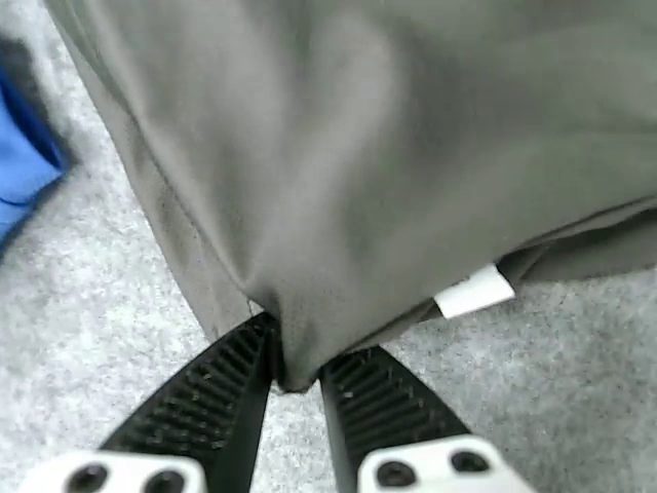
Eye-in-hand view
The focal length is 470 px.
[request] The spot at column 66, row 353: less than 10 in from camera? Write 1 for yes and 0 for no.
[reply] 1
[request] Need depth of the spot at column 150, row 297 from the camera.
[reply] Estimated at 142 mm.
